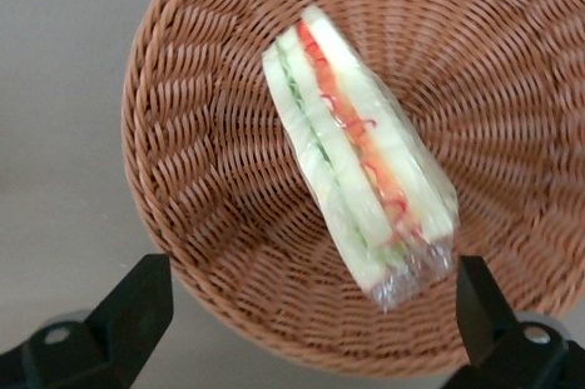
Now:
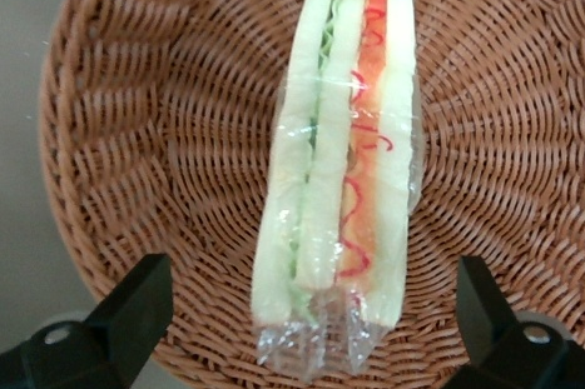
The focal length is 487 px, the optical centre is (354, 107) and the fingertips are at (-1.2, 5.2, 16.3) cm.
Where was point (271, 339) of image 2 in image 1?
[385, 290]
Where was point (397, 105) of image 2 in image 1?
[361, 94]
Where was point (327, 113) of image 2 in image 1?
[323, 133]
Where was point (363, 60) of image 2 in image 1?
[322, 83]
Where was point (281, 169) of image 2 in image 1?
[317, 187]
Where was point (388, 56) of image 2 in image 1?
[334, 68]
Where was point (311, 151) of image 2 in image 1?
[329, 165]
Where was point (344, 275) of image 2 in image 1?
[396, 223]
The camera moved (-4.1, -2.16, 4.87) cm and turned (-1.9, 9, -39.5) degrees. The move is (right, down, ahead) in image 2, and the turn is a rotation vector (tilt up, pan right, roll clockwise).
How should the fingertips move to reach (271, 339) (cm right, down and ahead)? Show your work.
Same point in image 1: (385, 290)
Lens distortion: small
Without the rotation = (385, 290) rotated by (1.9, -9, 39.5) degrees = (195, 229)
Parallax in y = 229 - 339 = -110 px
Pixels from centre = 229 - 107 = 122 px
Depth = (focal length * move down - pixels from centre * move ahead) / parallax = (487 * (-2.16) - 122 * 4.87) / (-110) = (-1051.92 - 594.14) / (-110) = -1646.06 / (-110) = 15.0 cm
Right of the camera = (x - centre x) * depth / focal length = (271 - 354) * 15.0 / 487 = -2.6 cm
Down from the camera = (y - centre y) * depth / focal length = (339 - 107) * 15.0 / 487 = 7.1 cm
From the fingertips = (right, down, depth) - fingertips = (-2.6, 7.1, 15.0) - (-1.2, 5.2, 16.3) = (-1.4, 1.9, -1.3) cm
Between the fingers? maybe
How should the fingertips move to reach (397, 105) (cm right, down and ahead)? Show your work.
Same point in image 1: (361, 94)
Lens distortion: small
Without the rotation = (361, 94) rotated by (1.9, -9, 39.5) degrees = (302, 61)
Parallax in x = 302 - 397 = -95 px
Pixels from centre = 302 - 354 = -52 px
Depth = (focal length * move right - pixels from centre * move ahead) / parallax = (487 * (-4.1) - (-52) * 4.87) / (-95) = (-1996.7 - (-253.24)) / (-95) = -1743.46 / (-95) = 18.4 cm
Right of the camera = (x - centre x) * depth / focal length = (397 - 354) * 18.4 / 487 = 1.6 cm
Down from the camera = (y - centre y) * depth / focal length = (105 - 107) * 18.4 / 487 = -0.1 cm
From the fingertips = (right, down, depth) - fingertips = (1.6, -0.1, 18.4) - (-1.2, 5.2, 16.3) = (2.8, -5.3, 2.1) cm
Between the fingers? no
